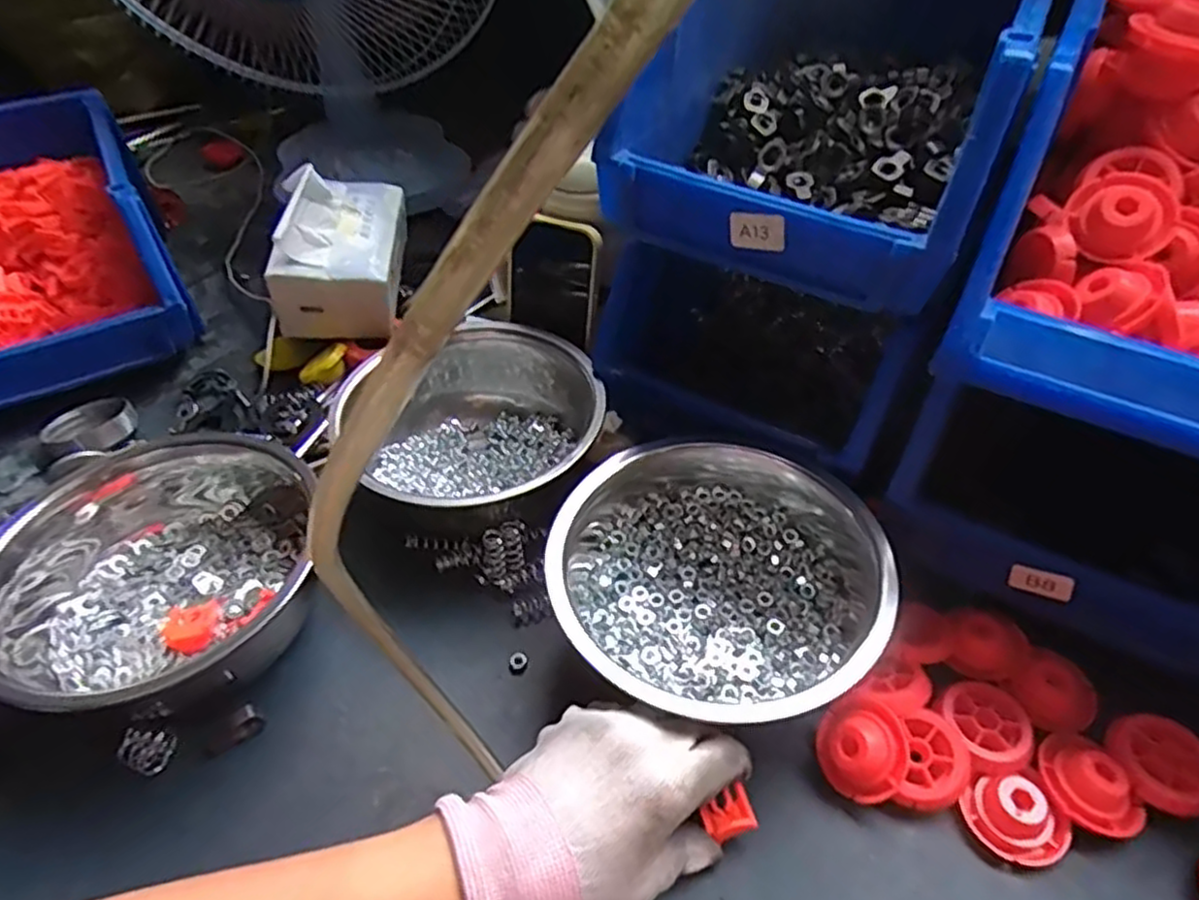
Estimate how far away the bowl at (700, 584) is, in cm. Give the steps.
Endpoints: (544, 577), (898, 577)
Actual size ≈ 21.0 cm
Size in pixels = 898 - 544 = 354 px
Focal length ≈ 710 px
Depth = focal length * actual size / size in pixels = 710 * 21.0 / 354 = 42.1 cm
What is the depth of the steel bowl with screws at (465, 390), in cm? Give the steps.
Endpoints: (327, 418), (605, 418)
Actual size ≈ 19.8 cm
Size in pixels = 605 - 327 = 278 px
Depth = focal length * actual size / size in pixels = 710 * 19.8 / 278 = 50.6 cm
